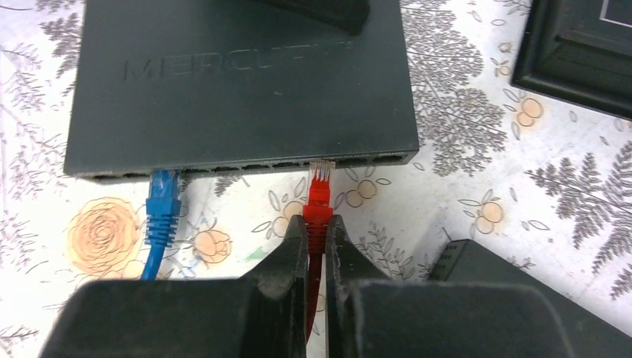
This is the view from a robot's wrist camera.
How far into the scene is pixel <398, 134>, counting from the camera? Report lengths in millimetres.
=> 141 mm
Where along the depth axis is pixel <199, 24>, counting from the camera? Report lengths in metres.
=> 0.155 m
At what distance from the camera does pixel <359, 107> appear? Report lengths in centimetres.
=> 14.4 cm
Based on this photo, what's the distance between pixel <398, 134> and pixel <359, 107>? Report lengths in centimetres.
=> 2.1 cm
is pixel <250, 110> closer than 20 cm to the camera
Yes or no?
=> Yes
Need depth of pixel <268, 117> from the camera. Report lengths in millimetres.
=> 144 mm
